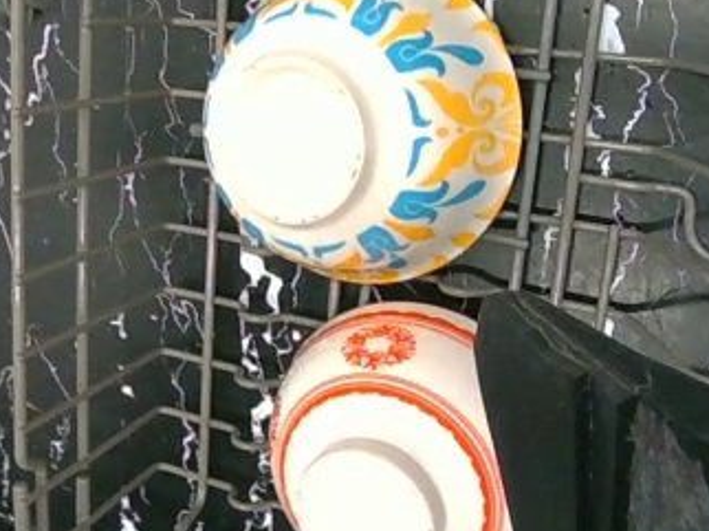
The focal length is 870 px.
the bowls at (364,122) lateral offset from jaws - right by 37 millimetres
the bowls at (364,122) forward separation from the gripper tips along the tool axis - 105 millimetres
